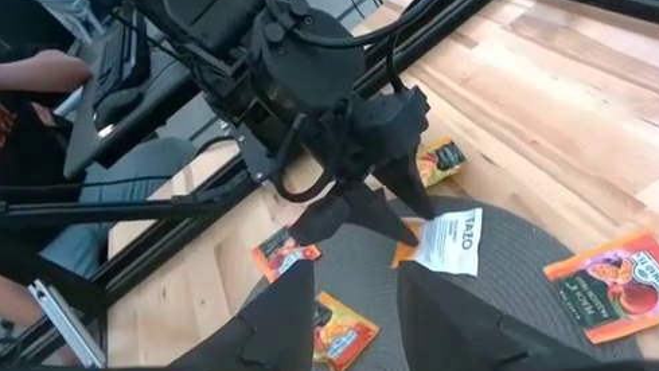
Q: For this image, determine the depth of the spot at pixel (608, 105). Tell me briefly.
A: Looks like 40.4 cm.
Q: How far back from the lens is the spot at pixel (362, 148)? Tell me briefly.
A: Estimated at 36.3 cm.
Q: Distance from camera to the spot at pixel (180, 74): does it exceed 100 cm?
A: No.
